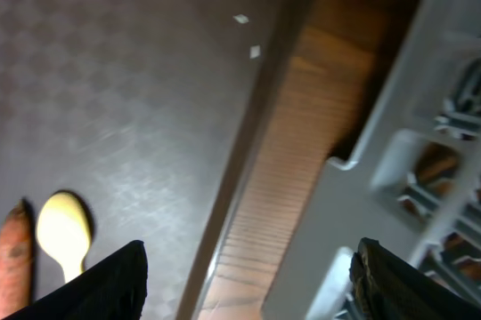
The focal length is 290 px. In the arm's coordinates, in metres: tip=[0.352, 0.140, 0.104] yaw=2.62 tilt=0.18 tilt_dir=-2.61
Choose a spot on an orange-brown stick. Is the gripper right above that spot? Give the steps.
Orange-brown stick: at (12, 257)
Going straight down, the gripper lands at: (232, 166)
Gap right in the picture ≈ -0.149 m
Gap up in the picture ≈ -0.057 m
Picture right, in the arm's axes = (cos(yaw), sin(yaw)) = (cos(2.62), sin(2.62)) = (-0.867, 0.498)
Picture up, in the arm's axes = (-sin(yaw), cos(yaw)) = (-0.498, -0.867)
Move = gap right · picture right + gap up · picture up = -0.149 · (-0.867, 0.498) + (-0.057) · (-0.498, -0.867) = (0.158, -0.025) m
Goal = tip + move = (0.352, 0.140) + (0.158, -0.025) = (0.510, 0.115) m
Length of the move = √(0.158² + (-0.025)²) = 0.160 m
Lined up (within 0.02 m)? 0.160 ≥ 0.02, so no
